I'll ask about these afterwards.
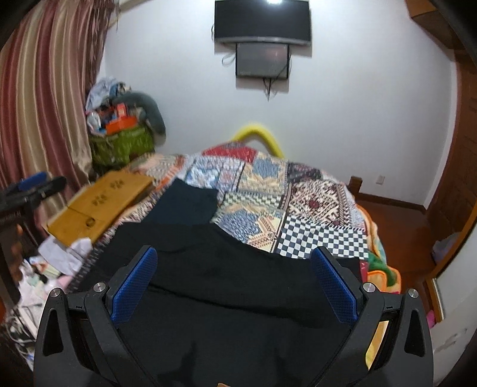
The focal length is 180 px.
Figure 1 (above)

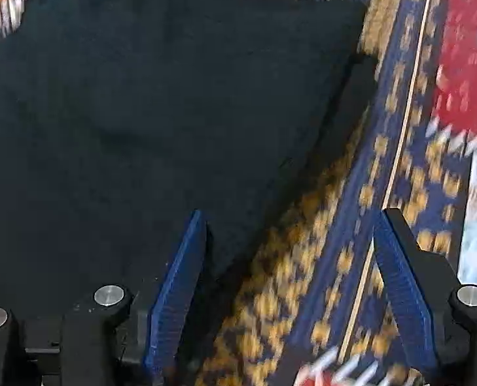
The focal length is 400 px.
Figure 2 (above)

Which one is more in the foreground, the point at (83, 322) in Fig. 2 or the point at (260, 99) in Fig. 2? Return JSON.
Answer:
{"answer": "point at (83, 322) in Fig. 2"}
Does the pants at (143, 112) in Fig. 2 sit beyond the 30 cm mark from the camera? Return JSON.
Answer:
{"answer": false}
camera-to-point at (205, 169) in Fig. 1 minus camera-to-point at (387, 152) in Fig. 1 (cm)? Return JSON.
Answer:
{"answer_cm": -46.2}
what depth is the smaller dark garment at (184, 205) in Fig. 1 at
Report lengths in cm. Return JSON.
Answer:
{"answer_cm": 57.6}
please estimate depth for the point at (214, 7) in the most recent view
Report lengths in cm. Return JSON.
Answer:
{"answer_cm": 21.4}
